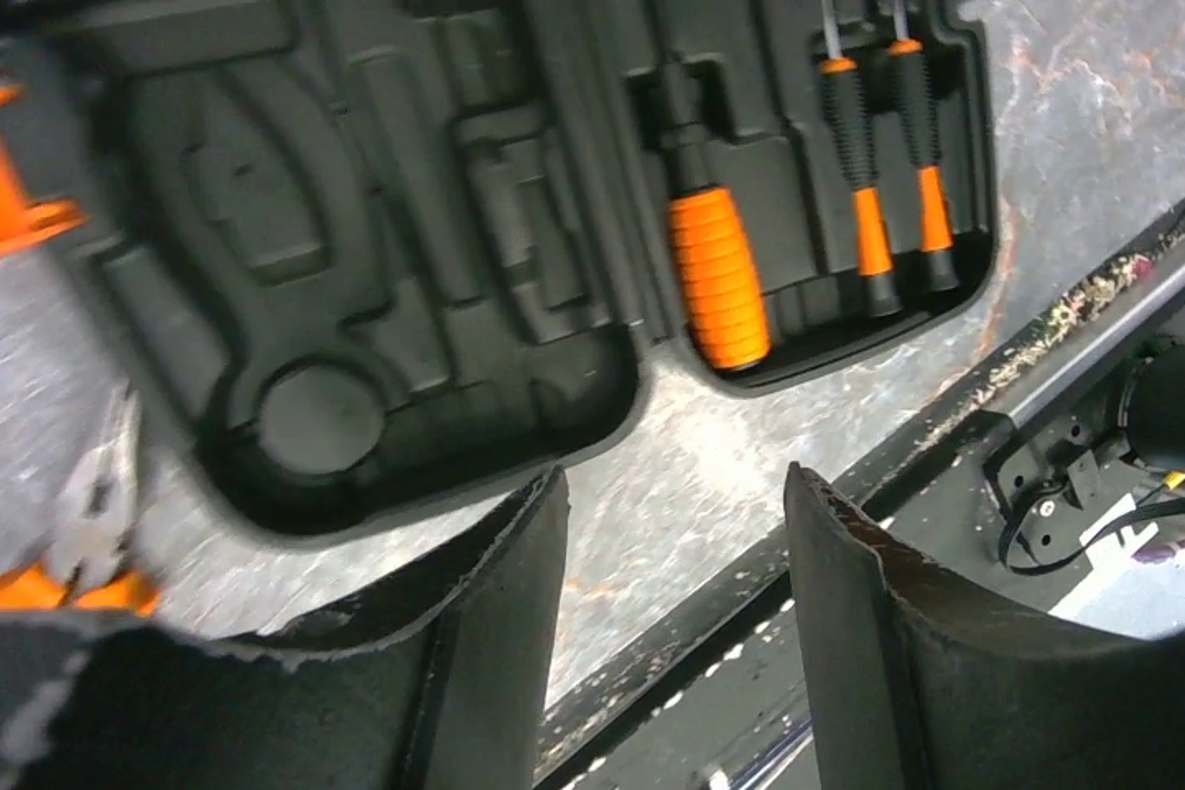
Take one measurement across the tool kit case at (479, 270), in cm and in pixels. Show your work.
Real size ~ 30.1 cm
Endpoints: (63, 270), (989, 270)
Apparent size = 989 - 63 = 926 px
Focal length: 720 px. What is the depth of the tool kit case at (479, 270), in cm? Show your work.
Distance = focal length * real size / apparent size = 720 * 30.1 / 926 = 23.4 cm
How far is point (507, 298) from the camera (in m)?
0.234
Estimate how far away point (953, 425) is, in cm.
34.5
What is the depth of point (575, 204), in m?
0.226
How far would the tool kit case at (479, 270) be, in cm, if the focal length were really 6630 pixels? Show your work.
Distance = focal length * real size / apparent size = 6630 * 30.1 / 926 = 215.5 cm
